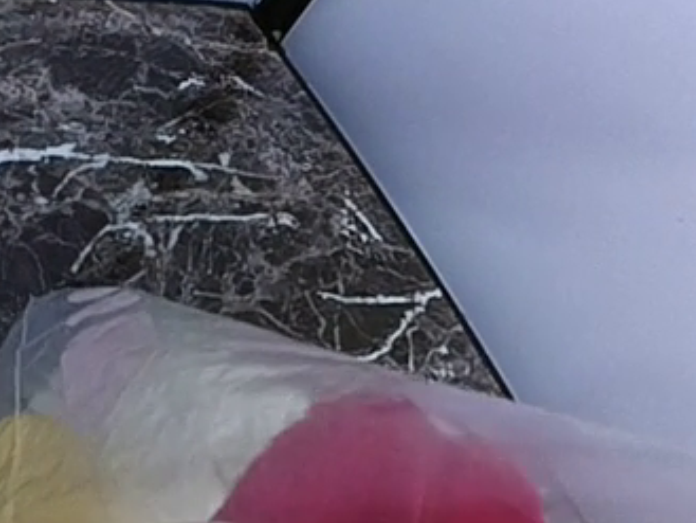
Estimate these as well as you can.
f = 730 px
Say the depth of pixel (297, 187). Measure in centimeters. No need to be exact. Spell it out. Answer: forty-nine centimetres
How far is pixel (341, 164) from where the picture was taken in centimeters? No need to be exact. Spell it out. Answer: fifty-four centimetres
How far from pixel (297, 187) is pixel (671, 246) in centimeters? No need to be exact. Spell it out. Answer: twenty-seven centimetres
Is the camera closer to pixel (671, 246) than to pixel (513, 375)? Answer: yes
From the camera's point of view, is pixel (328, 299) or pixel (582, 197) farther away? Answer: pixel (582, 197)
